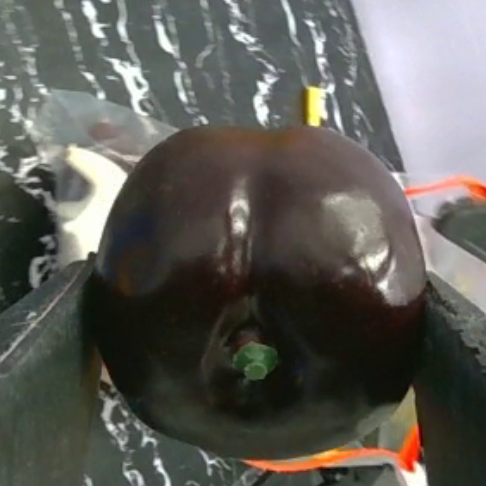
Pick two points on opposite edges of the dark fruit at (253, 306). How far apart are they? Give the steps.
Actual size ≈ 5.6 cm
Opposite edges: (251, 457), (257, 130)
Apparent size = sqrt((257 - 251)^2 + (457 - 130)^2) = 327 px
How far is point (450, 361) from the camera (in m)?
0.092
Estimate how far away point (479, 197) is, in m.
0.341
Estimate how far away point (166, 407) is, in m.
0.123
